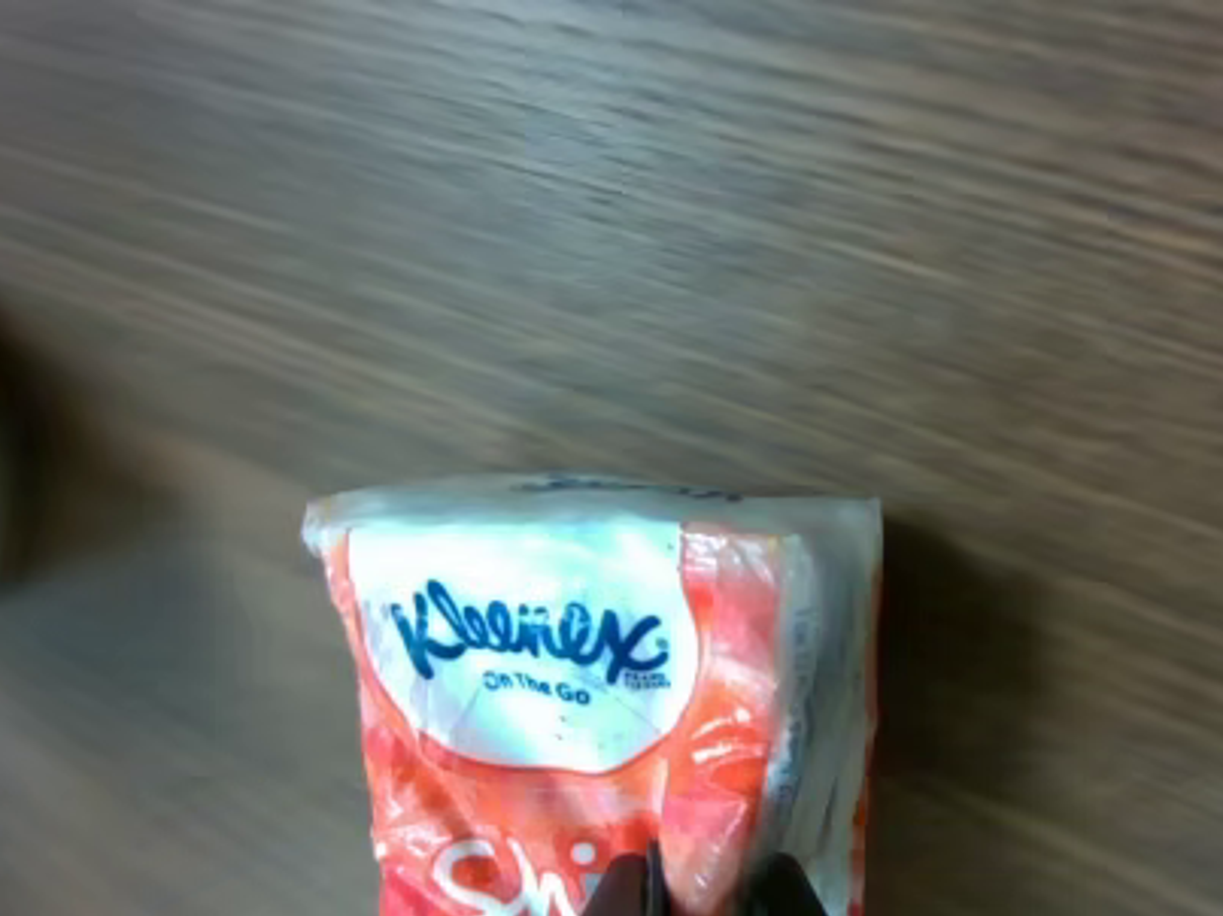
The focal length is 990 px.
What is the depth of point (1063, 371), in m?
0.090
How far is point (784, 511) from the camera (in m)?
0.095
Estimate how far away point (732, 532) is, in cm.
8.7
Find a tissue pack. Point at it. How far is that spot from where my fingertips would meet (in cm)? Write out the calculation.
Where the fingertips would meet: at (707, 905), depth: about 9.5 cm
Tissue pack: at (614, 729), depth: about 9.2 cm
Ahead = object depth - fingertip depth = 9.2 - 9.5 = -0.3 cm
Right of the fingertips: about -0.9 cm
Down from the fingertips: about -1.8 cm
Straight-line distance = sqrt(ahead^2 + right^2 + down^2) = sqrt((-0.3)^2 + (-0.9)^2 + (-1.8)^2) = 2.0 cm
